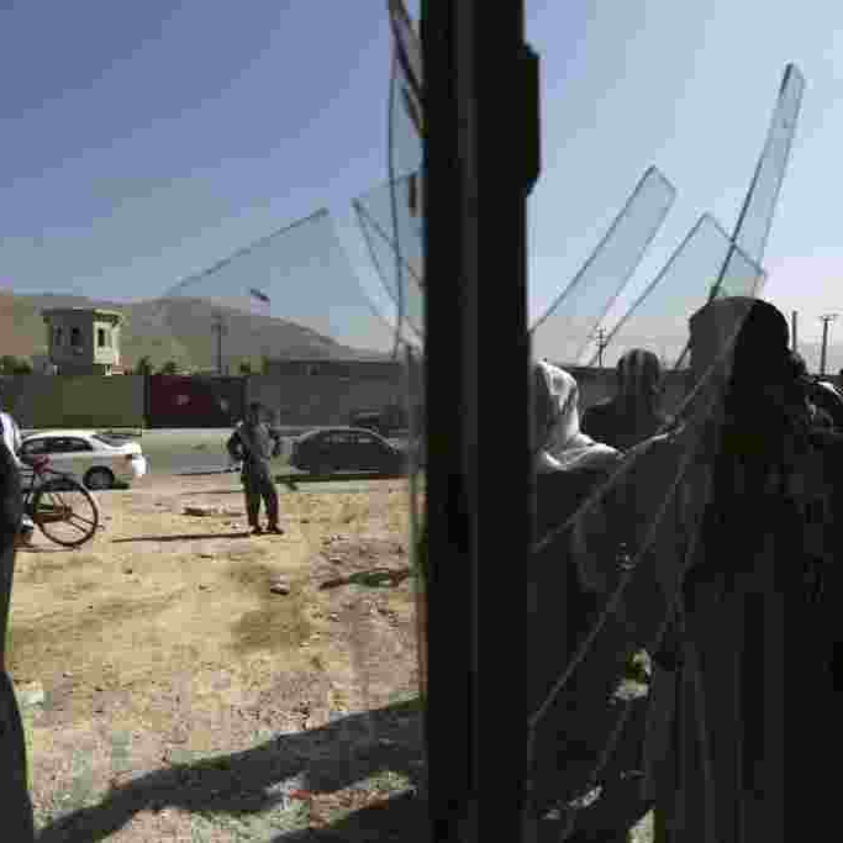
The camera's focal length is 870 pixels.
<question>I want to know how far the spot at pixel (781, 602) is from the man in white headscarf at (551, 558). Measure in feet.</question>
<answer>7.0</answer>
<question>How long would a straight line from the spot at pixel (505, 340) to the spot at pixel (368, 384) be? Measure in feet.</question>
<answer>2.0</answer>
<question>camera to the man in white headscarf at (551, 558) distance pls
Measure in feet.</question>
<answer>10.4</answer>
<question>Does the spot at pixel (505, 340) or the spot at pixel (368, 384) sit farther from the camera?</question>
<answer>spot at pixel (368, 384)</answer>
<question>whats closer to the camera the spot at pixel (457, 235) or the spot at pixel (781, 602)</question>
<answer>spot at pixel (457, 235)</answer>
